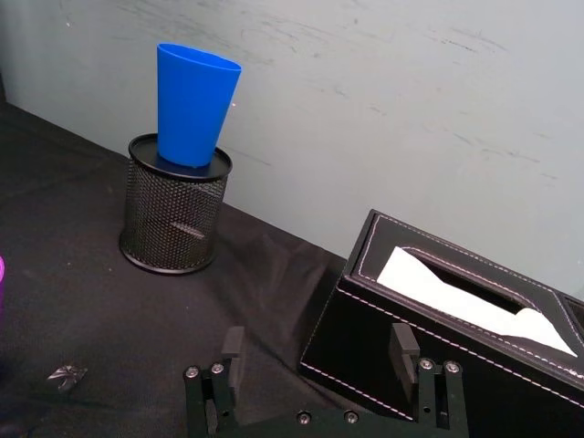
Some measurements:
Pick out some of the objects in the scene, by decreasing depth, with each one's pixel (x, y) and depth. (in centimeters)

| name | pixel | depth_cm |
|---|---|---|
| black mesh pen holder | [172, 211] | 28.3 |
| white tissue | [403, 273] | 25.5 |
| blue plastic cup | [196, 88] | 25.1 |
| black leather tissue box | [522, 387] | 22.2 |

